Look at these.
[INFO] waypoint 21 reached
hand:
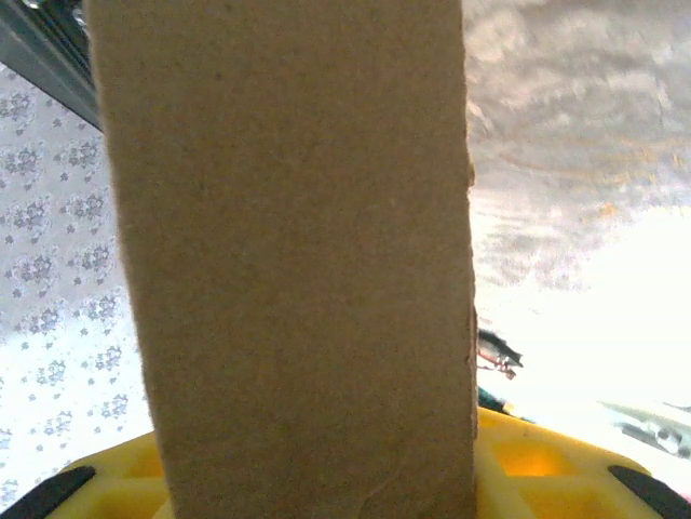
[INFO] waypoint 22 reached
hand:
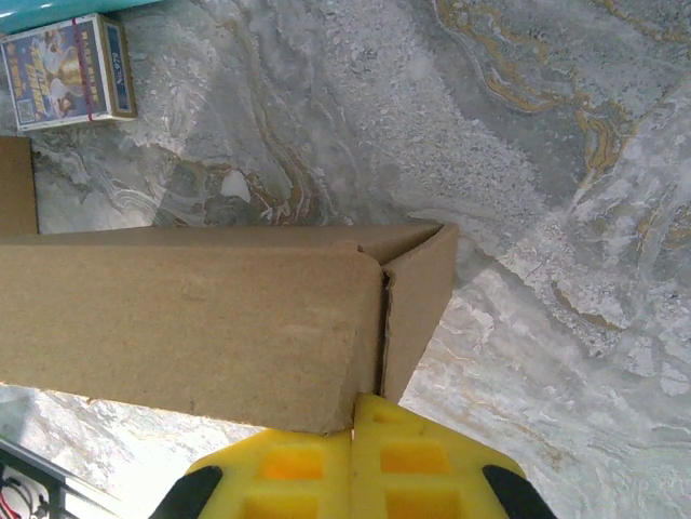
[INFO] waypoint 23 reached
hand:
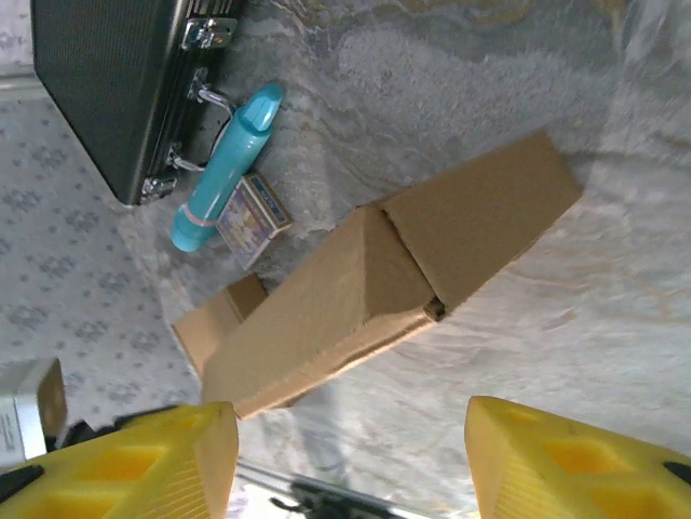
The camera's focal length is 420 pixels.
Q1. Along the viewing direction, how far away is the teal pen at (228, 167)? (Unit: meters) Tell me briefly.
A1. Close to 0.366 meters.

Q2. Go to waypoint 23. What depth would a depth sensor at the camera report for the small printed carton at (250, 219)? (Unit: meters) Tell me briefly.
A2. Close to 0.393 meters.

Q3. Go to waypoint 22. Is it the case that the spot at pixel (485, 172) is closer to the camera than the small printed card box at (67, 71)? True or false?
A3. true

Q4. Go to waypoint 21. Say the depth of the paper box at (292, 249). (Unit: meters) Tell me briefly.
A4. Depth: 0.055 meters.

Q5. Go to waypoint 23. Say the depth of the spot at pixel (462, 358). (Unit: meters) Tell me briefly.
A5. I'd estimate 0.314 meters.

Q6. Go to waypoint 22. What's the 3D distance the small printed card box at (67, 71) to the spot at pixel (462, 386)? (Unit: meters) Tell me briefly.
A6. It's about 0.309 meters.

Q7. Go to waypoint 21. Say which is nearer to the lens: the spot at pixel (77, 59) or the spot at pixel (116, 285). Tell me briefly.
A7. It's the spot at pixel (77, 59).

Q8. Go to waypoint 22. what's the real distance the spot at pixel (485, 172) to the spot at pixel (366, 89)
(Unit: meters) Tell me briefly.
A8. It's about 0.076 meters.

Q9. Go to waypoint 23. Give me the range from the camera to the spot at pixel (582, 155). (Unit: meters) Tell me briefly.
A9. It's about 0.211 meters away.

